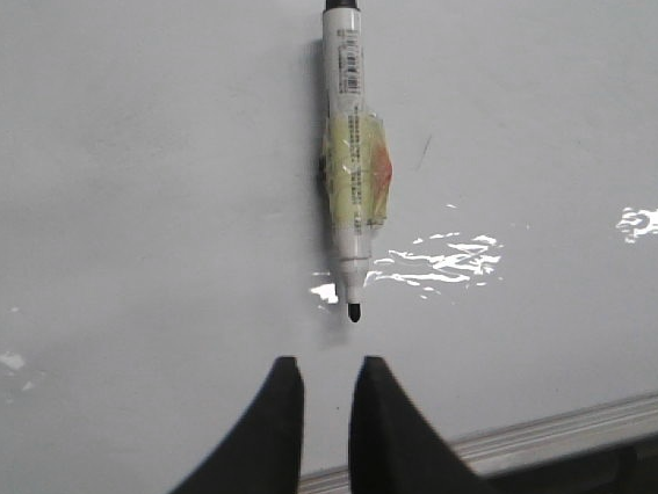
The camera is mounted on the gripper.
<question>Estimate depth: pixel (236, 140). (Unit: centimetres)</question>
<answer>24.3 centimetres.</answer>
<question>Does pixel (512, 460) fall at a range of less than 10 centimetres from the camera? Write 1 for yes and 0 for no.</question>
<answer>0</answer>
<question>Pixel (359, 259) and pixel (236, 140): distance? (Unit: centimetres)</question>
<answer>7.4 centimetres.</answer>
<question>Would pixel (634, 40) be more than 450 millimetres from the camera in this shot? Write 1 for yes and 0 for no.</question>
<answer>0</answer>
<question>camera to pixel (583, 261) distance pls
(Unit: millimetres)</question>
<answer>259 millimetres.</answer>
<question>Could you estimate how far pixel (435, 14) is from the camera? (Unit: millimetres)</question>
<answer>252 millimetres.</answer>
